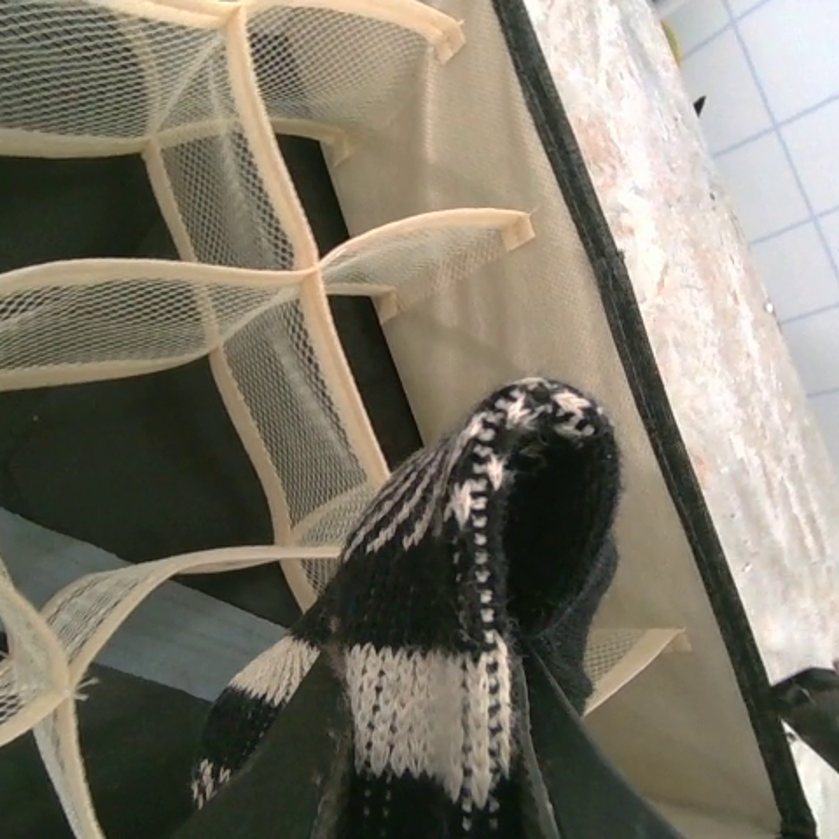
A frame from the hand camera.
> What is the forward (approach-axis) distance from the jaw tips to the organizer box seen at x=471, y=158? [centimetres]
The organizer box seen at x=471, y=158 is 15.8 cm ahead.
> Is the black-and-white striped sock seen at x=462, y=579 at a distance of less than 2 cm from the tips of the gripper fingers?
no
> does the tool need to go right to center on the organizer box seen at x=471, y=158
yes
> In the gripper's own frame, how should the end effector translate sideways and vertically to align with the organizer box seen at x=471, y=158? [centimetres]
Go 1.5 cm to the right and 4.8 cm up.
